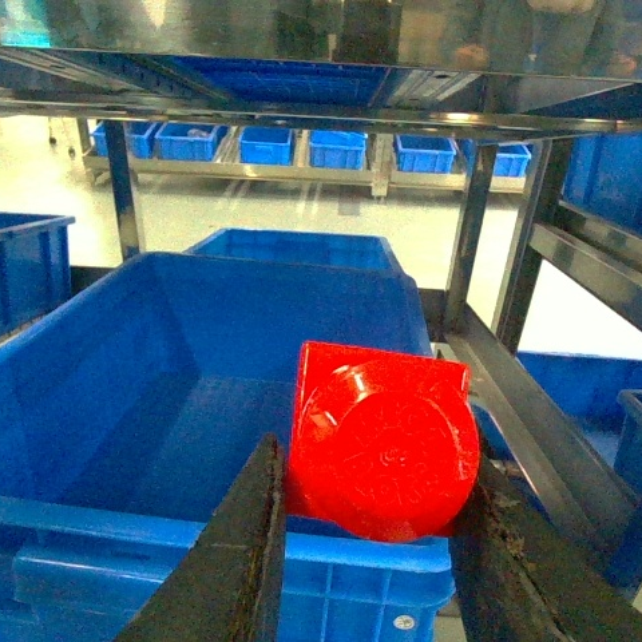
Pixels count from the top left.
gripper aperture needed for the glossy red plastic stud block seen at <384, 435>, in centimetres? 2.9 centimetres.
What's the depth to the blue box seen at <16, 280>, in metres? 0.905 metres.
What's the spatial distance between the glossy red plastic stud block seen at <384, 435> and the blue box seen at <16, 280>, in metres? 0.975 metres.
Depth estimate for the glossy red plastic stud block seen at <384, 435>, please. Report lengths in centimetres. 7.8 centimetres.
